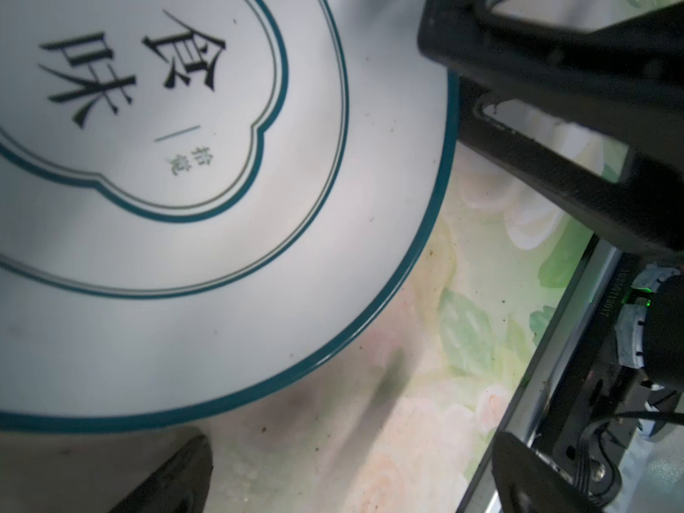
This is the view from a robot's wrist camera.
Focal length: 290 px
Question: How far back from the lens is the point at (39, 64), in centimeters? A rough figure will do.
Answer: From the lens, the point at (39, 64) is about 8 cm away.

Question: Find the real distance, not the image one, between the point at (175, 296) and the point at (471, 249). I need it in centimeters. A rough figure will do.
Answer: Going straight from the point at (175, 296) to the point at (471, 249) covers 12 cm.

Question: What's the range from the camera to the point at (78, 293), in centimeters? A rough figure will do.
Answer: From the lens, the point at (78, 293) is about 8 cm away.

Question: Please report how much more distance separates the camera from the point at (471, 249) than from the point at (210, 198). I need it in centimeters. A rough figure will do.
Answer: How much farther the point at (471, 249) is than the point at (210, 198) from the camera: 4 cm.

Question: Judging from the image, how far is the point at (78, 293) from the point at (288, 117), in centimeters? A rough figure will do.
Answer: Straight-line distance, the point at (78, 293) to the point at (288, 117): 8 cm.

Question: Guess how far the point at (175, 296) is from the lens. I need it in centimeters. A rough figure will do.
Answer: Relative to the camera, the point at (175, 296) sits at a depth of 9 cm.

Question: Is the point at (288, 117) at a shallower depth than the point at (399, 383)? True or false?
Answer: True.

